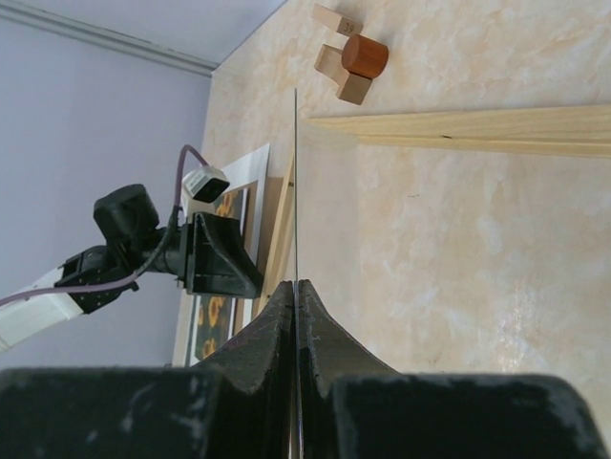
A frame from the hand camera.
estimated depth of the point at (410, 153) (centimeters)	31.2
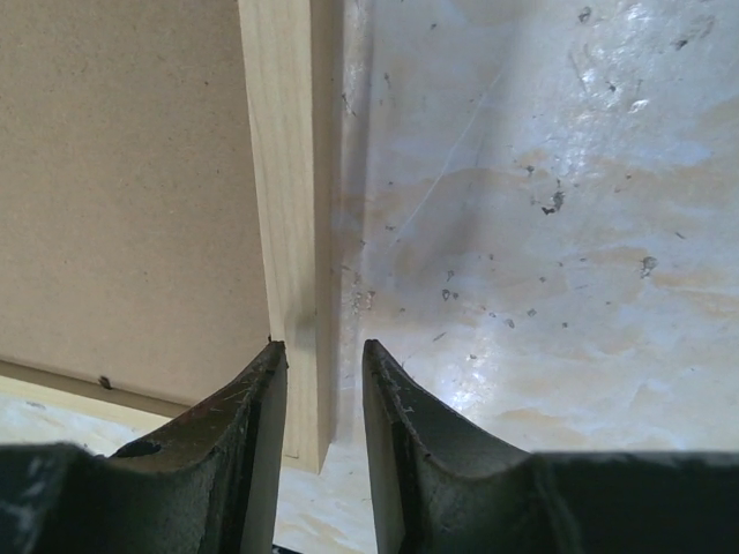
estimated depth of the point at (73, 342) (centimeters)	19.9
